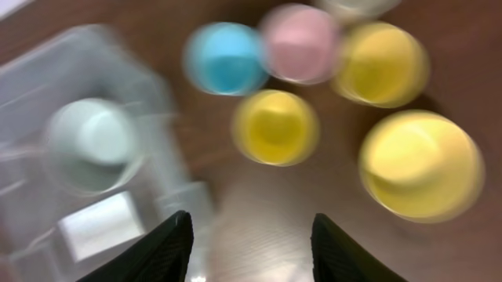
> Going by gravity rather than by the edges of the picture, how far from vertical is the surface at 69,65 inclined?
About 59 deg
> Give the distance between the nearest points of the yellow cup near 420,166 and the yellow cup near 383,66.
About 1.1 cm
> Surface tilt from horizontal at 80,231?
About 1 deg
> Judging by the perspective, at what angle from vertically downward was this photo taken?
About 8 deg
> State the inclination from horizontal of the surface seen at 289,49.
About 6 deg
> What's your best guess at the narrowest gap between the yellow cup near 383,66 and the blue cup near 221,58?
About 7.3 cm
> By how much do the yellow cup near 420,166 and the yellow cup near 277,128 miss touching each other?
About 5.7 cm
